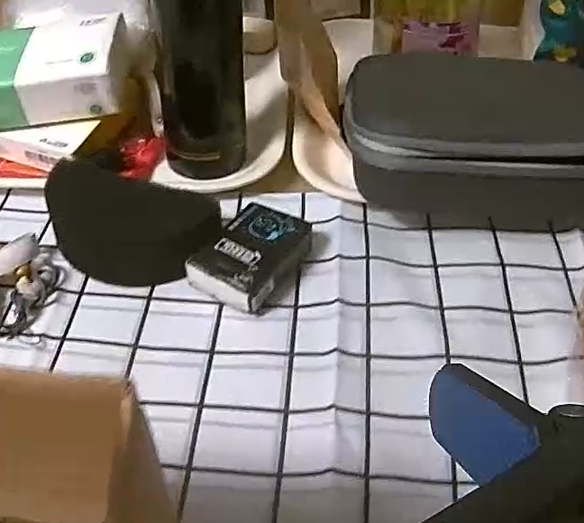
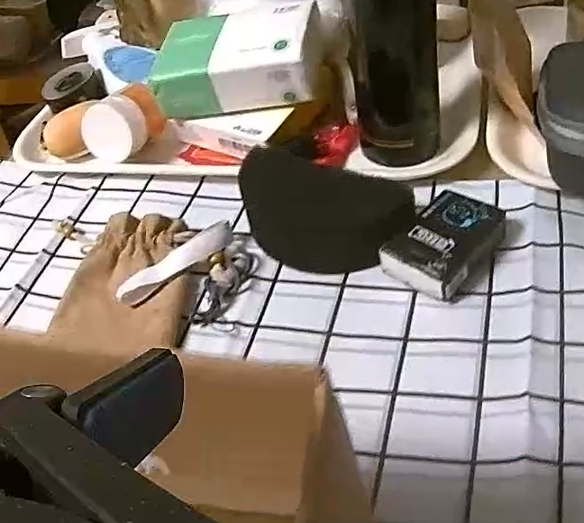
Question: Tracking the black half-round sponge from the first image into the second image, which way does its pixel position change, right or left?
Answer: Right

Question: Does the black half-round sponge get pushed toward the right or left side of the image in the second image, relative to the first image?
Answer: Right

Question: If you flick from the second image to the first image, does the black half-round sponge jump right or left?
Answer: Left

